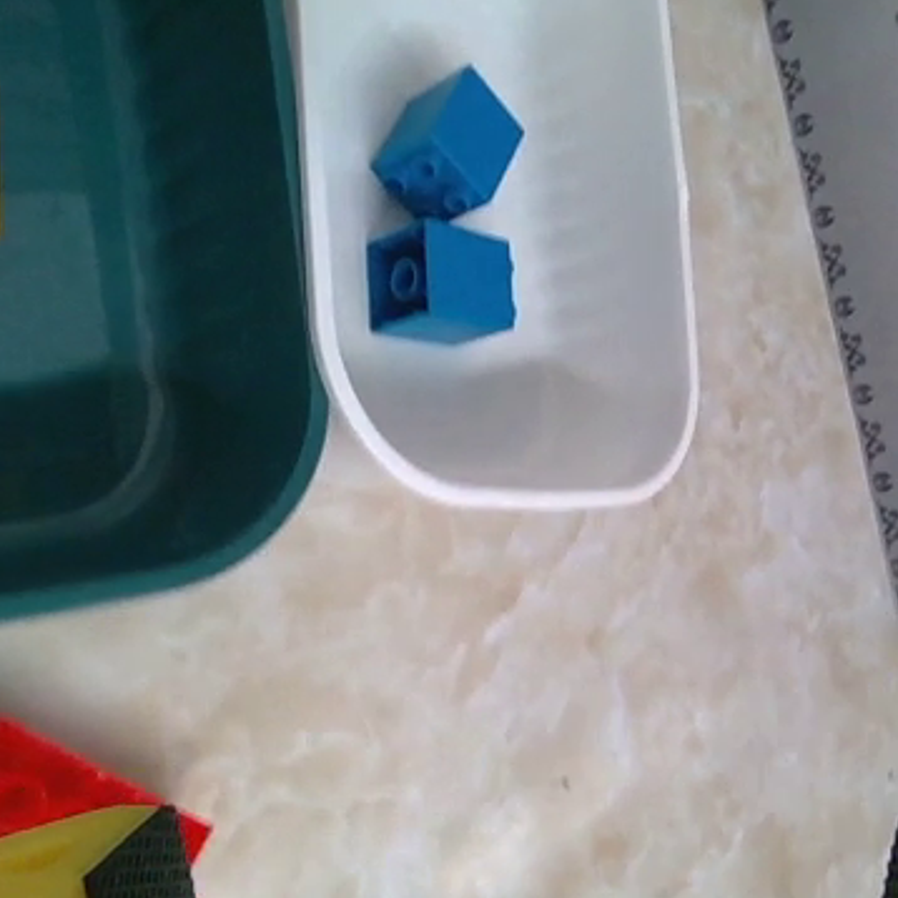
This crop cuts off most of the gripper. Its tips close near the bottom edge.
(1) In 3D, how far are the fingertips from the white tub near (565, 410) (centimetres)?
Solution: 30.5
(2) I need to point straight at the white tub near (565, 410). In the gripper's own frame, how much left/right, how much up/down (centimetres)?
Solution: 1.1 to the right, then 6.8 down
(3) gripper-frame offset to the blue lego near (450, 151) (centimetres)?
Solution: 2.9 to the left, then 3.3 up, then 27.3 forward
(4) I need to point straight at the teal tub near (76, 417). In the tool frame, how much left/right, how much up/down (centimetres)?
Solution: 12.6 to the left, then 2.5 down
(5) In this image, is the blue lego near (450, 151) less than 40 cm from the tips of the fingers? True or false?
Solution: True.
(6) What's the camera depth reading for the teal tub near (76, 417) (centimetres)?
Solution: 26.7
